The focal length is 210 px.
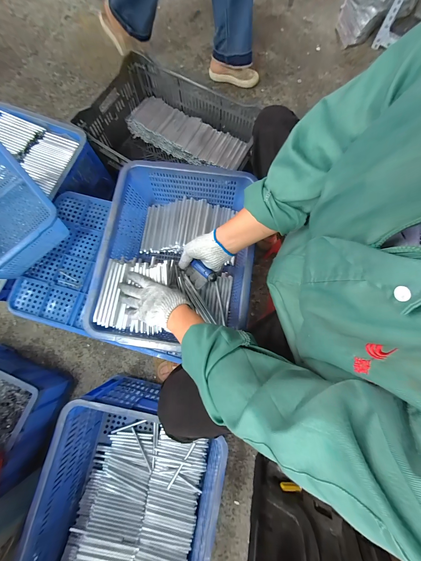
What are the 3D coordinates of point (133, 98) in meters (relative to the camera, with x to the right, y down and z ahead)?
(-0.329, -0.776, 0.901)

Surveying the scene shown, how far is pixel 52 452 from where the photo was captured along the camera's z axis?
0.52 meters

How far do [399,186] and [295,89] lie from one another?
1298 mm

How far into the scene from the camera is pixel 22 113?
72.3 cm

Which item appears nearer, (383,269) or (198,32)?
(383,269)

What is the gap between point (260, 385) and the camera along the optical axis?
232 millimetres

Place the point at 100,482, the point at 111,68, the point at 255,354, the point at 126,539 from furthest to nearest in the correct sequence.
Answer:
the point at 111,68 → the point at 100,482 → the point at 126,539 → the point at 255,354

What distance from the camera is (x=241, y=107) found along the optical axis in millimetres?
769

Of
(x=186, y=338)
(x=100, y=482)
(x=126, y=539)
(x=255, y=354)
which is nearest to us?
(x=255, y=354)

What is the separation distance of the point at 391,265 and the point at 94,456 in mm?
1000

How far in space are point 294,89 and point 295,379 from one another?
4.611ft

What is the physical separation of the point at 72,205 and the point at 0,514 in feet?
2.59

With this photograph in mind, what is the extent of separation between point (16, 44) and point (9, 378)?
5.648ft

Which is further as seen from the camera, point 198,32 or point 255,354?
point 198,32

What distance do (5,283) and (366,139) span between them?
0.88 m

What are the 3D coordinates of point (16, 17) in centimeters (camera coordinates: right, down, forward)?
(-109.4, -148.8, 119.7)

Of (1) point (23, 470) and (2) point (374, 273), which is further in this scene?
(1) point (23, 470)

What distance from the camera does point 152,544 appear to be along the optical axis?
601 millimetres

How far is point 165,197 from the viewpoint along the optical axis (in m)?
0.62

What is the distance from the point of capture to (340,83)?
1.09 metres

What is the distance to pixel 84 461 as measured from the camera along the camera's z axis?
26.60 inches

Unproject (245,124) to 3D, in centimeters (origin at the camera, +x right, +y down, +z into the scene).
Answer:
(13.6, -60.5, 82.1)

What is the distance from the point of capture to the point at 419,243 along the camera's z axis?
166 millimetres
